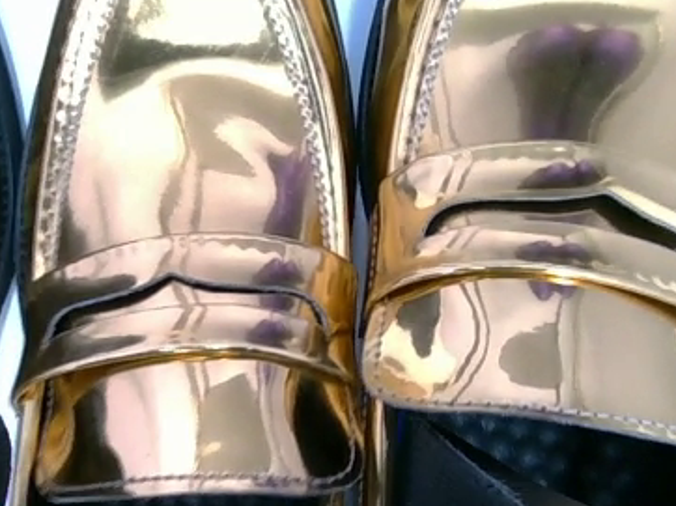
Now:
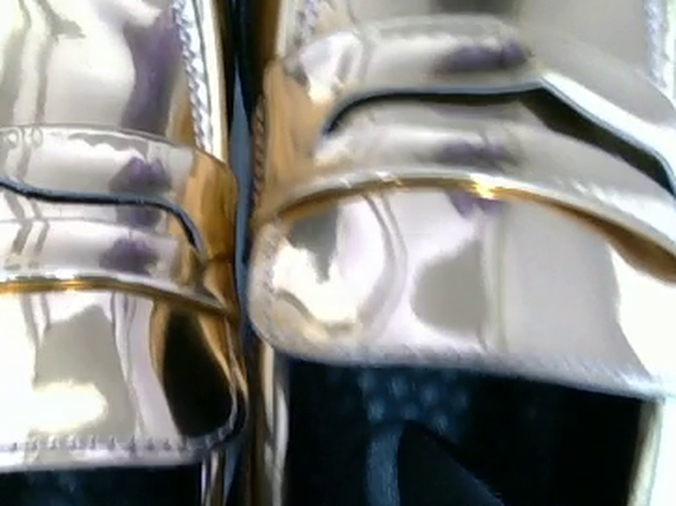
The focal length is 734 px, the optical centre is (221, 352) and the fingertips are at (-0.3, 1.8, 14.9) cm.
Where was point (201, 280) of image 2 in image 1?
[326, 352]
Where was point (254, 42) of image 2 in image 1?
[373, 164]
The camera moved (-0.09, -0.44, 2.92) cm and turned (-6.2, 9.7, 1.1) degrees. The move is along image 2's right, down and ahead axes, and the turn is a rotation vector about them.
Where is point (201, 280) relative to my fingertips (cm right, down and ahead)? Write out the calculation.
In image 1: (326, 352)
Lens distortion: small
Corrected for the turn = (326, 352) rotated by (6.2, -9.7, -1.1) degrees = (200, 272)
Disparity in y = 272 - 280 = -8 px, too small to triangulate
Estimated depth ≈ 11.8 cm
Right of the camera = (x - centre x) · depth / focal length = (201 - 221) · 11.8 / 734 = -0.3 cm
Down from the camera = (y - centre y) · depth / focal length = (280 - 352) · 11.8 / 734 = -1.2 cm
Offset = (right, down, depth) - fingertips = (-0.3, -1.2, 11.8) - (-0.3, 1.8, 14.9) = (0.0, -3.0, -3.1) cm
If I closed now, would that point be between the fingertips? no
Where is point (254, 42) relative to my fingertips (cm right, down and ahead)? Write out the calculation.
In image 1: (373, 164)
Lens distortion: small
Corrected for the turn = (373, 164) rotated by (6.2, -9.7, -1.1) degrees = (245, 79)
Disparity in y = 79 - 42 = 37 px
Pixels from centre = 79 - 352 = -273 px
Depth = (focal length · move down - pixels from centre · move ahead) / disparity = (734 · (-0.44) - (-273) · 2.92) / 37 = (-322.96 - (-797.16)) / 37 = 474.2 / 37 = 12.8 cm
Right of the camera = (x - centre x) · depth / focal length = (254 - 221) · 12.8 / 734 = 0.6 cm
Down from the camera = (y - centre y) · depth / focal length = (42 - 352) · 12.8 / 734 = -5.4 cm
Offset = (right, down, depth) - fingertips = (0.6, -5.4, 12.8) - (-0.3, 1.8, 14.9) = (0.9, -7.2, -2.1) cm
If I closed now, would that point be between the fingertips? no
